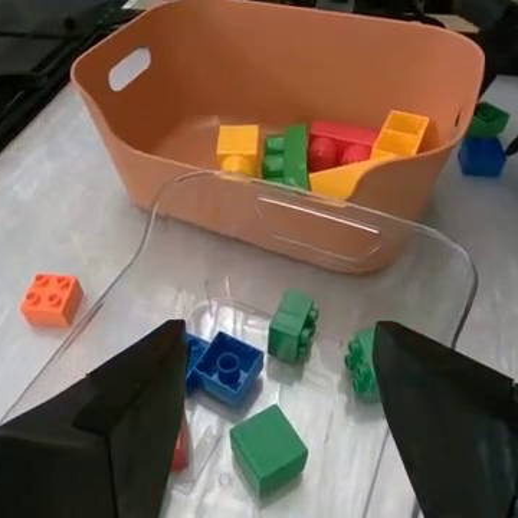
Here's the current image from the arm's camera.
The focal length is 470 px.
Looking at the small green block near (269, 448), how wide is it in cm? A rough figure will do.

3 cm

I want the one farther from the camera, the small green block near (269, 448) or the yellow block near (238, 137).

The yellow block

What's the z-distance of the orange bin near (212, 64) from the camera in cm? A rough figure will do.

46 cm

